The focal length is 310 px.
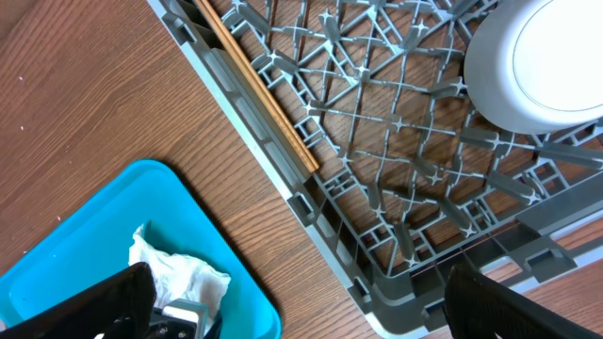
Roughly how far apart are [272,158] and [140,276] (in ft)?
0.612

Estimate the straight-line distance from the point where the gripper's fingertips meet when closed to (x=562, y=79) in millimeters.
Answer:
232

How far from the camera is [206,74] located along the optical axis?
0.847 ft

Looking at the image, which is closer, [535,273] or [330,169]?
[535,273]

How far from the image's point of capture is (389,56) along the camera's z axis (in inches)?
12.69

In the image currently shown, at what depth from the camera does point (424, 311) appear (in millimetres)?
272

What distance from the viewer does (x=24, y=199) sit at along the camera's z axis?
1.497 feet

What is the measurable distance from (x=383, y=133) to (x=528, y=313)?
0.939 ft

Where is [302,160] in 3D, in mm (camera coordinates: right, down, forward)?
(5, -9, 341)

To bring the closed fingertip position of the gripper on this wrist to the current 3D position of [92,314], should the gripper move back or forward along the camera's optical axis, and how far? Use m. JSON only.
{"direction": "back", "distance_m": 0.027}

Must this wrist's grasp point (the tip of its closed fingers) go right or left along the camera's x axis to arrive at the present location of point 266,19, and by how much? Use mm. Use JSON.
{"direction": "left", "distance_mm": 36}

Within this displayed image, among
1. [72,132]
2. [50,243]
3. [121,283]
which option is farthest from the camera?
[50,243]

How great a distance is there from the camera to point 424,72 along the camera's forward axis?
12.54 inches

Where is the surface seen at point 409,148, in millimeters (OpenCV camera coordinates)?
(121, -22, 335)

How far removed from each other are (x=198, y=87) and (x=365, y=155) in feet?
0.707

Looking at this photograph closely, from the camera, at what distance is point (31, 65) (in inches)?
16.16

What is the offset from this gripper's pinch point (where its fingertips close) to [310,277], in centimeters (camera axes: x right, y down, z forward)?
(1.5, 10.4, 29.3)

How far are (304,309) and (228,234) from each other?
0.139 metres

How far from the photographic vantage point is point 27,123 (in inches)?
16.92

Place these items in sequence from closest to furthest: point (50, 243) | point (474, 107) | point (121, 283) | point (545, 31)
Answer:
point (121, 283) → point (545, 31) → point (474, 107) → point (50, 243)

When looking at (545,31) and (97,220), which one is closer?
(545,31)

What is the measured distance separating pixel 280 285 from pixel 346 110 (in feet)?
0.780

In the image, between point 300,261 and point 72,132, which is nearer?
point 300,261

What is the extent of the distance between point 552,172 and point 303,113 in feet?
0.865

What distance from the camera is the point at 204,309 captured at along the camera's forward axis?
324 mm

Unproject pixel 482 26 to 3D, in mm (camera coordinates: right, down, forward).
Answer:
(154, -118, 253)

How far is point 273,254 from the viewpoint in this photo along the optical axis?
392mm
